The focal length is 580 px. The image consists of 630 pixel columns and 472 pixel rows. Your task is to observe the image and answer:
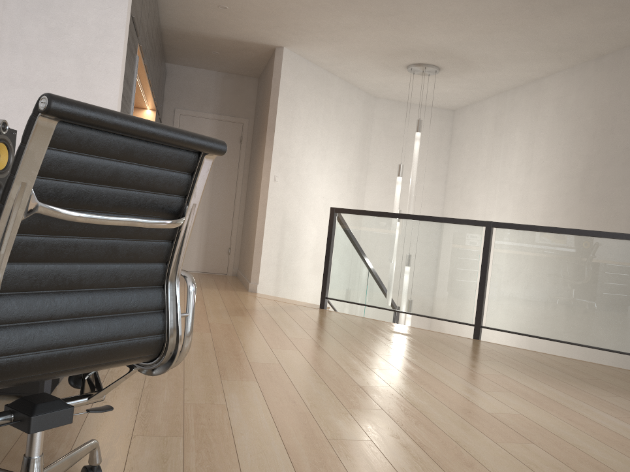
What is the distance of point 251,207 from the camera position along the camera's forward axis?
712cm

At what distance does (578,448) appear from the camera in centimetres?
242

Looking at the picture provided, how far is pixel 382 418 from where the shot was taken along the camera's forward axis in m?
2.55

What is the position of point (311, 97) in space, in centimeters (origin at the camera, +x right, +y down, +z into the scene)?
(-4, -164, 685)

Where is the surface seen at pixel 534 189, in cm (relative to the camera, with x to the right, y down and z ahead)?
(241, -51, 632)

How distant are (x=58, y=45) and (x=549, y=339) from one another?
3982 millimetres

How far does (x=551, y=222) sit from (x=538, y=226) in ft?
4.84

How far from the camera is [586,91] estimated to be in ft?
18.5

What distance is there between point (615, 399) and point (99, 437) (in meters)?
2.82

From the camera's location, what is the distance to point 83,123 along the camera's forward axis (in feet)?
3.44

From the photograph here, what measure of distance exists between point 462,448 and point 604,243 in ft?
9.11

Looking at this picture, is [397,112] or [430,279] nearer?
[430,279]

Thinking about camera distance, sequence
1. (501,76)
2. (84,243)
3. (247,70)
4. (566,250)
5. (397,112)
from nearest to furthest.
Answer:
(84,243), (566,250), (501,76), (247,70), (397,112)

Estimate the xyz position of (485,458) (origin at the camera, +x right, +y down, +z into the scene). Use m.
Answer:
(0.65, 0.85, 2.20)

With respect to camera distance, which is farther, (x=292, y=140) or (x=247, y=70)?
(x=247, y=70)

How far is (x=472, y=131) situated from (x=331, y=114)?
202 cm

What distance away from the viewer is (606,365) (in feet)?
14.1

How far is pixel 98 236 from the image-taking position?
1227 mm

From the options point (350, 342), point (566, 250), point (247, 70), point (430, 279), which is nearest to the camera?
point (350, 342)

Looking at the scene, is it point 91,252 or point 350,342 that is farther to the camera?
point 350,342

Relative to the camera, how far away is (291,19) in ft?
17.7

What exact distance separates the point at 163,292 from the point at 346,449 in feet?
3.57

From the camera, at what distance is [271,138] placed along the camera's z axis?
6333mm
